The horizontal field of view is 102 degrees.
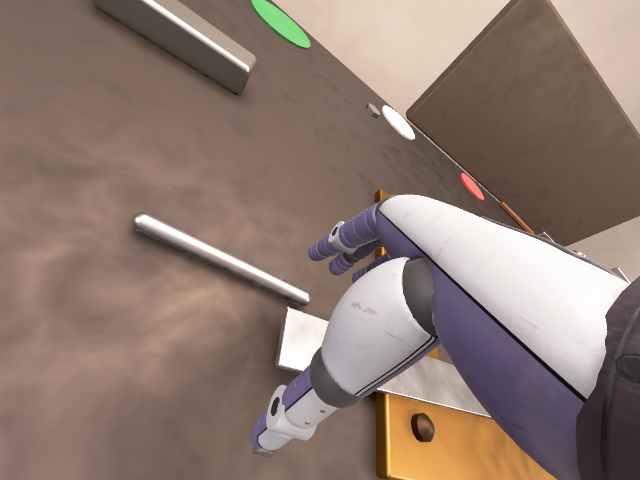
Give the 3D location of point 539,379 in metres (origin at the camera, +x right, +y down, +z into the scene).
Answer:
(0.038, 0.024, 0.046)

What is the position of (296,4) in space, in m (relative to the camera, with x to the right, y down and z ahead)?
(-0.143, -1.433, 1.589)

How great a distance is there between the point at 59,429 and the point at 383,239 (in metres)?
0.21

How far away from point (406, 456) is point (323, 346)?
0.742 ft

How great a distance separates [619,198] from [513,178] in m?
0.45

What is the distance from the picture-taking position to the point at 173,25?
34.4cm

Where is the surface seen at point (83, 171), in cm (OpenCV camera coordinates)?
(-20.4, -5.9, 22.5)

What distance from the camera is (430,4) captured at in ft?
4.94

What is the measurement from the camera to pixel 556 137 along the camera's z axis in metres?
0.96

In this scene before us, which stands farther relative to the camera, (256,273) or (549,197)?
(549,197)

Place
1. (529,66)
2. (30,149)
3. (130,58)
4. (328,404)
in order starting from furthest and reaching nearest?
(529,66), (130,58), (30,149), (328,404)

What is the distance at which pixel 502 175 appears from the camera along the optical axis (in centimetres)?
109.2

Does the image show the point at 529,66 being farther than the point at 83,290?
Yes

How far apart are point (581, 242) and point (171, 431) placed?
3.17m

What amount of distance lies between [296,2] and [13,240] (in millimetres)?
2013

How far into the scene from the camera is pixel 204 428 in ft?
0.60

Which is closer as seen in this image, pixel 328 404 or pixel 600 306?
pixel 600 306

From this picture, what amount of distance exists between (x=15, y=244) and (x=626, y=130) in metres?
1.52

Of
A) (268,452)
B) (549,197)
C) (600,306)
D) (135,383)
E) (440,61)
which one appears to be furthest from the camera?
(440,61)

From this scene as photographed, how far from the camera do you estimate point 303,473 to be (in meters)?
0.20

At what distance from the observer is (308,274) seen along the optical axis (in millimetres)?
310

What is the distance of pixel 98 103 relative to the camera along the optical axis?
0.27 metres

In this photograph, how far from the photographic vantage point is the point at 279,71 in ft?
1.83
